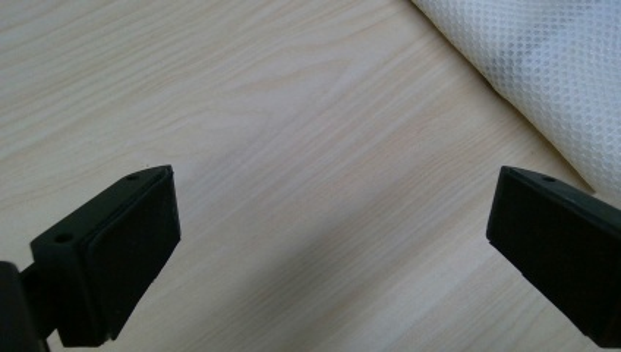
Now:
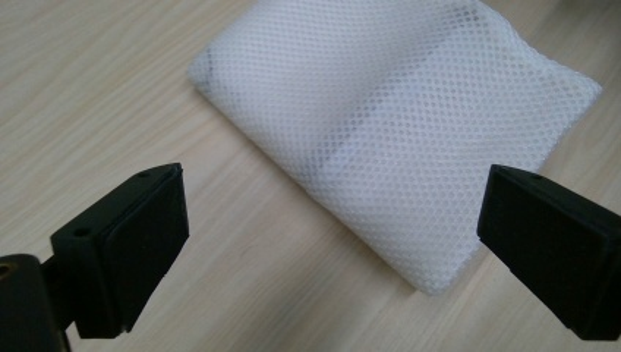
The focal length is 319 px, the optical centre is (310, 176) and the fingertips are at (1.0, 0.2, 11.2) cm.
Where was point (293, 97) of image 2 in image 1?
out of view
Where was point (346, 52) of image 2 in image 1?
out of view
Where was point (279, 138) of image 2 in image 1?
[471, 27]
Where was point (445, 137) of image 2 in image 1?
out of view
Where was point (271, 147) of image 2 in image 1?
[460, 35]
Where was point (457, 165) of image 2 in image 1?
out of view
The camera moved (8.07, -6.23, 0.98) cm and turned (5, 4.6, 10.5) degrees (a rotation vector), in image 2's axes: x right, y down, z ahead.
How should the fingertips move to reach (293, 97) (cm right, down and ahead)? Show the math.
Match in image 1: out of view, so can't triangulate
Estimated depth: about 19.4 cm
Right of the camera = (x - centre x) * depth / focal length = (293 - 310) * 19.4 / 319 = -1.0 cm
Down from the camera = (y - centre y) * depth / focal length = (97 - 176) * 19.4 / 319 = -4.8 cm
Offset = (right, down, depth) - fingertips = (-1.0, -4.8, 19.4) - (1.0, 0.2, 11.2) = (-2.0, -5.0, 8.2) cm
Between the fingers? no
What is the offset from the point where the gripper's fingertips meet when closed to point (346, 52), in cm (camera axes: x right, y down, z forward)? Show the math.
Match in image 1: out of view, so can't triangulate
Estimated depth: about 20.9 cm
Right of the camera = (x - centre x) * depth / focal length = (346 - 310) * 20.9 / 319 = 2.4 cm
Down from the camera = (y - centre y) * depth / focal length = (52 - 176) * 20.9 / 319 = -8.1 cm
Offset = (right, down, depth) - fingertips = (2.4, -8.1, 20.9) - (1.0, 0.2, 11.2) = (1.4, -8.3, 9.7) cm
Between the fingers? no
